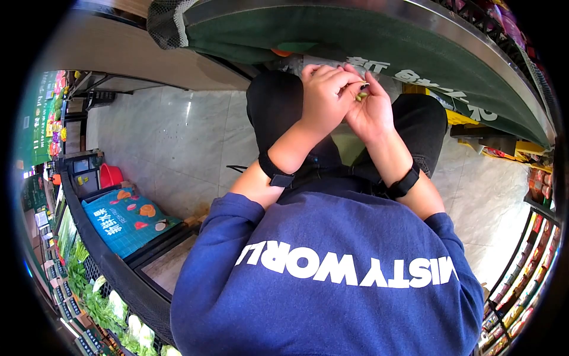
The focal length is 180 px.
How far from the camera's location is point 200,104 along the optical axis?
1.11 m

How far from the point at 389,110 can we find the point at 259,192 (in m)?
0.24

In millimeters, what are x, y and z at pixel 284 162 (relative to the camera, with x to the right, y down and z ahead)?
(-10, -23, 276)

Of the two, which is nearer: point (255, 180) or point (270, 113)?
point (255, 180)

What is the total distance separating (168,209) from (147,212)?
0.768 feet

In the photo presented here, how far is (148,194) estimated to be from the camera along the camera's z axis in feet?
4.74

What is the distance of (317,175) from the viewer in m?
0.39

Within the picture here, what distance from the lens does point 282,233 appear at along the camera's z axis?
0.19 m

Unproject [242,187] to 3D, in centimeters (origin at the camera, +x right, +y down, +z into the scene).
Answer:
(-7.9, 1.6, 29.5)

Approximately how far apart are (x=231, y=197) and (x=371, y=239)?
0.21 meters

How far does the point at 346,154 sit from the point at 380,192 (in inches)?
10.69

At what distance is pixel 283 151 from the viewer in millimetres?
273

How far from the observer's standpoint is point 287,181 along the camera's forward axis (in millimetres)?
297

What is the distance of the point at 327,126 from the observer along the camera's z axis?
0.805 feet

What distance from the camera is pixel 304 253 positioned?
173 mm

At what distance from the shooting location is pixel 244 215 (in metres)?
0.26

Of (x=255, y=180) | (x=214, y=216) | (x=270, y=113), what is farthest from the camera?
(x=270, y=113)

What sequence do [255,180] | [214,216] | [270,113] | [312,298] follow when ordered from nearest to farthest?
[312,298]
[214,216]
[255,180]
[270,113]

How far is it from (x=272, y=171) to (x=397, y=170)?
0.19 metres

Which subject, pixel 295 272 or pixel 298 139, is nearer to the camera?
pixel 295 272

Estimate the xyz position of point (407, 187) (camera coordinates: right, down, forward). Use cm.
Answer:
(17.7, 1.4, 23.6)

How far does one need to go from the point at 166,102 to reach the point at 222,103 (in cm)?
64.1

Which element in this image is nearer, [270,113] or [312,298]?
[312,298]
